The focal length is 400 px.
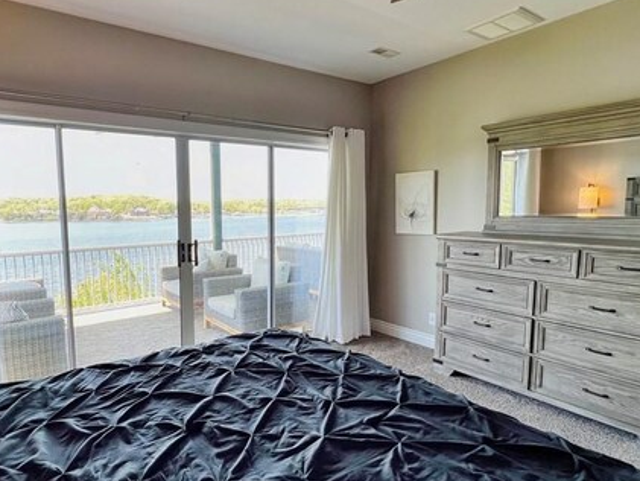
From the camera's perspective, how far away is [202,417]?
1319 mm

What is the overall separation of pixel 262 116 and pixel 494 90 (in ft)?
6.53

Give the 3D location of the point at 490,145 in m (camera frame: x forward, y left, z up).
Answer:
(3.66, -1.38, 0.80)

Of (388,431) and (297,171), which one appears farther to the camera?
(297,171)

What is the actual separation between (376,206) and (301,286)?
126 centimetres

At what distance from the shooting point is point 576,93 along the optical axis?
10.7 ft

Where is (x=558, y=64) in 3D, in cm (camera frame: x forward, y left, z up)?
(333, -171, 130)

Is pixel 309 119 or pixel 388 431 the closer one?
pixel 388 431

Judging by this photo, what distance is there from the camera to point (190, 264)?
3.31 metres

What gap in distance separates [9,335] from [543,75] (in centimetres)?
438

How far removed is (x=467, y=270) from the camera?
131 inches

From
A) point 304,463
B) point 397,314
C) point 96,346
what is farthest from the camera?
point 397,314

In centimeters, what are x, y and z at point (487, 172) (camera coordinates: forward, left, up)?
(374, -138, 58)

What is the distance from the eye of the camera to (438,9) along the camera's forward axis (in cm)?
293

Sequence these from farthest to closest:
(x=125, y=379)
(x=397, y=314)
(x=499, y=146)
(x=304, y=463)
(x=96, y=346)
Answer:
(x=397, y=314) > (x=499, y=146) > (x=96, y=346) > (x=125, y=379) > (x=304, y=463)

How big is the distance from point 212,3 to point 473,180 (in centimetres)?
263

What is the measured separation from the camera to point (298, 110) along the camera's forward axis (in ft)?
13.0

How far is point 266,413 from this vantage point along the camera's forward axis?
4.48 ft

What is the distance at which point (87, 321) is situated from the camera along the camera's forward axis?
9.45 ft

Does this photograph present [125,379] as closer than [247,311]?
Yes

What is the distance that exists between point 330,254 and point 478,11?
7.56 ft

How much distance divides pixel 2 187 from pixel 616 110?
13.6ft

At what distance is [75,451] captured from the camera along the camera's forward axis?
3.54ft
